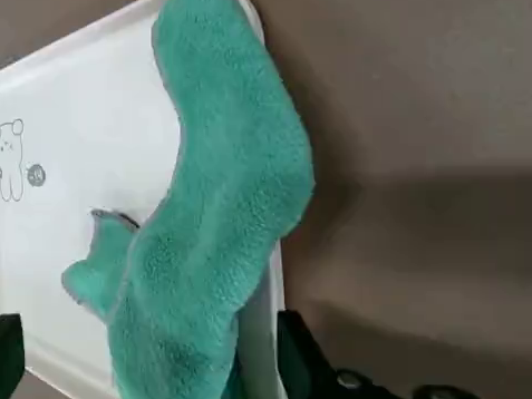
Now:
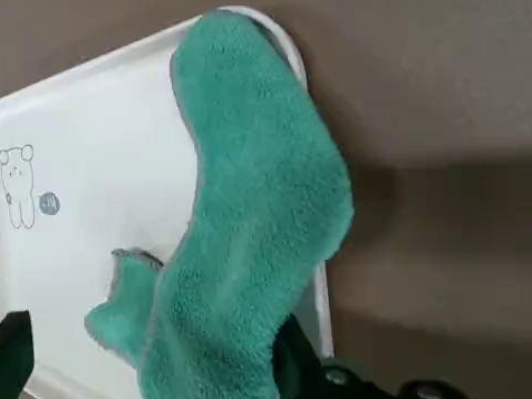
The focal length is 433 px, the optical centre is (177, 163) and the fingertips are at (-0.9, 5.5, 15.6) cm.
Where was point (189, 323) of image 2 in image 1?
[157, 283]
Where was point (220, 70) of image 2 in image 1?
[194, 40]
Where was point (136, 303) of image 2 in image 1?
[111, 262]
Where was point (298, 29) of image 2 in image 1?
out of view
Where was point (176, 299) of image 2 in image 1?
[147, 260]
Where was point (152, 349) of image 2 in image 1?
[121, 307]
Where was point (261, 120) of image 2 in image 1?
[231, 91]
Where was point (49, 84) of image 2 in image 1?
[40, 56]
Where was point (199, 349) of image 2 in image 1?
[164, 307]
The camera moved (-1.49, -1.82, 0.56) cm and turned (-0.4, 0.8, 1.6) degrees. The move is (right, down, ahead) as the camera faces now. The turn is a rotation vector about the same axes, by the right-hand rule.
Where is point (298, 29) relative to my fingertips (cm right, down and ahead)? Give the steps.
Match in image 1: out of view, so can't triangulate
Depth ~ 16.1 cm
Right of the camera = (x - centre x) * depth / focal length = (298 - 177) * 16.1 / 433 = 4.5 cm
Down from the camera = (y - centre y) * depth / focal length = (29 - 163) * 16.1 / 433 = -5.0 cm
From the fingertips = (right, down, depth) - fingertips = (4.5, -5.0, 16.1) - (-0.9, 5.5, 15.6) = (5.4, -10.5, 0.5) cm
Is that point where the fingertips would close? no
